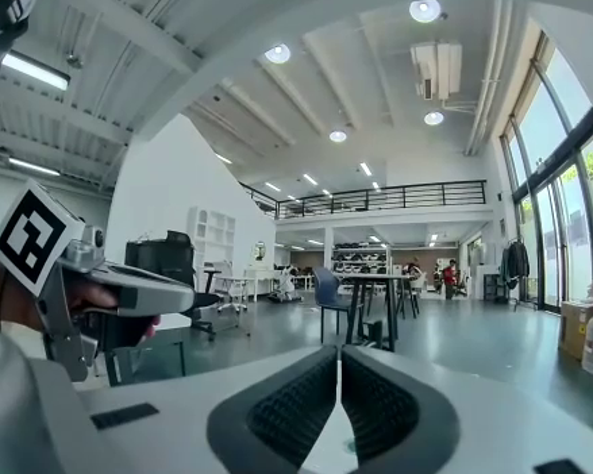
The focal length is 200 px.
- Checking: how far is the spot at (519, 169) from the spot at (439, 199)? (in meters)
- About 2.49 meters apart.
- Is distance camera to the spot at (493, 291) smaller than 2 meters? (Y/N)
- N.
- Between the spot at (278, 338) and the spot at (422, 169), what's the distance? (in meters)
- Roughly 6.40 meters in a straight line.
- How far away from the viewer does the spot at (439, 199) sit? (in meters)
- Depth: 5.17 meters.
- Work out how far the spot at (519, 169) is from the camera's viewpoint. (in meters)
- Close to 2.79 meters.
